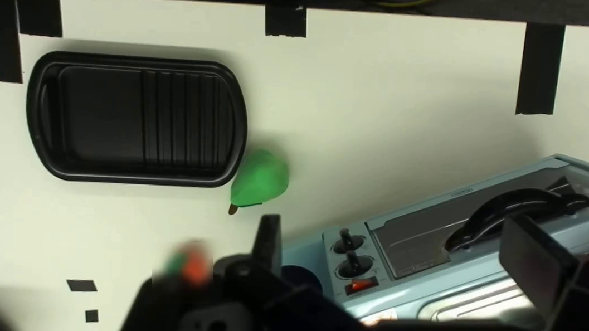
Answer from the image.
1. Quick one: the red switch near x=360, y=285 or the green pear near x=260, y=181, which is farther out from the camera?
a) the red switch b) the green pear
b)
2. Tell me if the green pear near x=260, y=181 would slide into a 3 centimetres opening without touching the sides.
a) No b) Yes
a)
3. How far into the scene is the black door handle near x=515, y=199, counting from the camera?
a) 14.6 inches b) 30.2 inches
a)
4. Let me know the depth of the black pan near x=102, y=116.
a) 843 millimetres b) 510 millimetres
b)
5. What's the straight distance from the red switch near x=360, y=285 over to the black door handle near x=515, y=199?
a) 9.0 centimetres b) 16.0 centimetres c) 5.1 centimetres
b)
